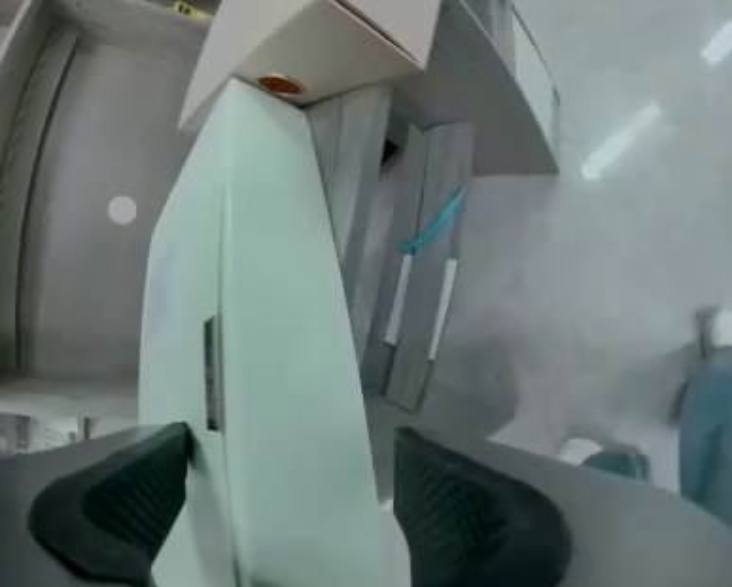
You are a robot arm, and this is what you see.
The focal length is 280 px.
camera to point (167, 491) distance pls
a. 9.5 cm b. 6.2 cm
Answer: b
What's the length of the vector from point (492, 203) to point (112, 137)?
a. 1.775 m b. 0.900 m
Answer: b
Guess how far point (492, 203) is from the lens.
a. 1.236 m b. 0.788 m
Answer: b
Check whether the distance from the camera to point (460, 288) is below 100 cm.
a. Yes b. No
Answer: a
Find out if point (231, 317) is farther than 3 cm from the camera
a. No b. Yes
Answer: b
